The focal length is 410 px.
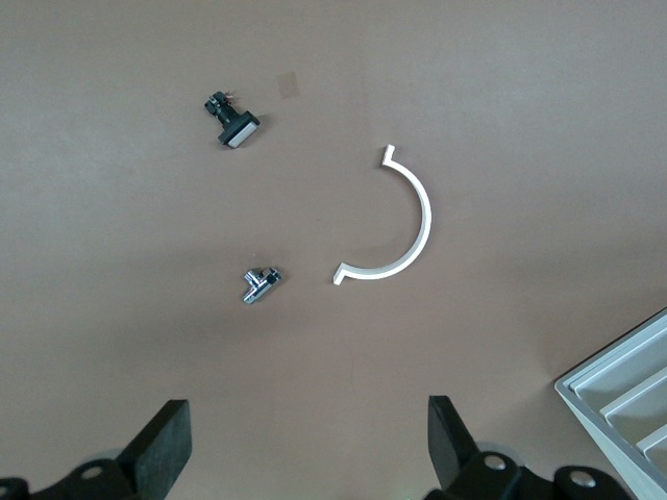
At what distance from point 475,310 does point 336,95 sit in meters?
0.35

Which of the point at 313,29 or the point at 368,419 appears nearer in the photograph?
the point at 313,29

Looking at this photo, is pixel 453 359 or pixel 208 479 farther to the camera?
pixel 208 479

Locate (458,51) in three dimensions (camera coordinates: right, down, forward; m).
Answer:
(0.150, -0.252, 0.497)

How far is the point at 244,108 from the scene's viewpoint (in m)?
0.51

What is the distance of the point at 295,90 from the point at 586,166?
0.39 m

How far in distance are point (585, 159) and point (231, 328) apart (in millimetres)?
530

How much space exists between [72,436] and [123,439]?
7.8 centimetres

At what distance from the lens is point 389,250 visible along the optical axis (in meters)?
0.55

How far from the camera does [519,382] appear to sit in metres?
0.59

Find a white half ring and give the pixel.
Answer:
[426,217]

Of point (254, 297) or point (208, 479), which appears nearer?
point (254, 297)

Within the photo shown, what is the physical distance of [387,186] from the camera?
532 millimetres

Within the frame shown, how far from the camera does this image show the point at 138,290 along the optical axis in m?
0.56

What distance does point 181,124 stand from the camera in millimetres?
513

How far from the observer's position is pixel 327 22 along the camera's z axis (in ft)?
1.60

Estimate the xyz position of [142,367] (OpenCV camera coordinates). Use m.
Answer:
(-0.284, 0.165, 0.586)

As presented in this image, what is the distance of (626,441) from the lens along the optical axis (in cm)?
45.7

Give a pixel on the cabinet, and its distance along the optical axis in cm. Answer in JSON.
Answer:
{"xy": [625, 396], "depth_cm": 50.5}
